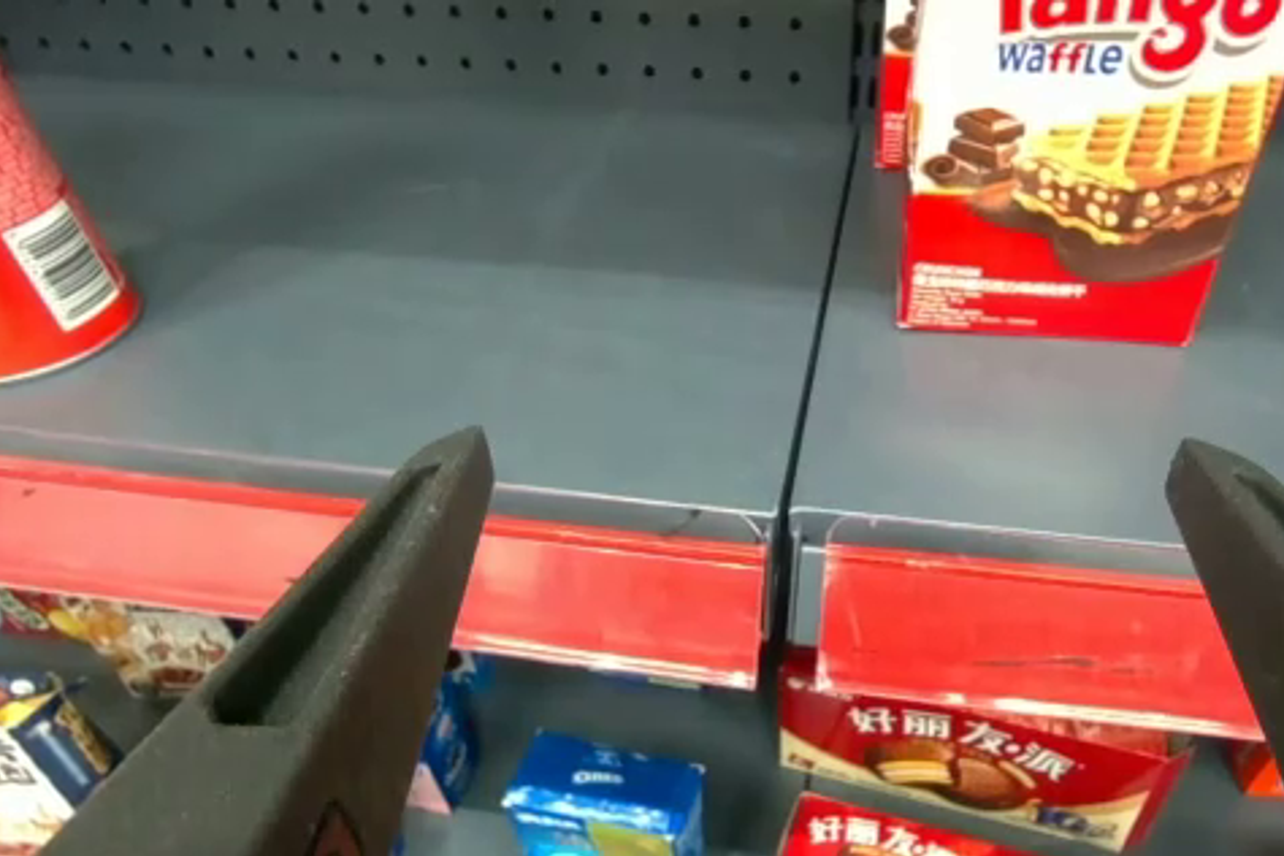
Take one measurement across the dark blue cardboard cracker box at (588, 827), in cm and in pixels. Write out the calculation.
Actual span ≈ 11.7 cm
Endpoints: (505, 809), (703, 853)
Span in pixels = sqrt((703 - 505)^2 + (853 - 809)^2) = 203 px
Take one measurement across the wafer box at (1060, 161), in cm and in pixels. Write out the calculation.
Actual span ≈ 10.3 cm
Endpoints: (915, 153), (1253, 173)
Span in pixels = sqrt((1253 - 915)^2 + (173 - 153)^2) = 339 px
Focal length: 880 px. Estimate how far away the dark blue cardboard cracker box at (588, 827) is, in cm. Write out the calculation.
Distance = focal length * actual span / span in pixels = 880 * 11.7 / 203 = 50.7 cm
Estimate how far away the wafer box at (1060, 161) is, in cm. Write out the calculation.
Distance = focal length * actual span / span in pixels = 880 * 10.3 / 339 = 26.7 cm
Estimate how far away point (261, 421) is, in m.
0.270
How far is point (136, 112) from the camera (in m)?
0.458
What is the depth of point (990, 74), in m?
0.256
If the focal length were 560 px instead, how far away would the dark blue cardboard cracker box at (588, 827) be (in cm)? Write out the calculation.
Distance = focal length * actual span / span in pixels = 560 * 11.7 / 203 = 32.3 cm
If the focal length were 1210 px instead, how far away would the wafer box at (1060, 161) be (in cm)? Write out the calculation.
Distance = focal length * actual span / span in pixels = 1210 * 10.3 / 339 = 36.8 cm
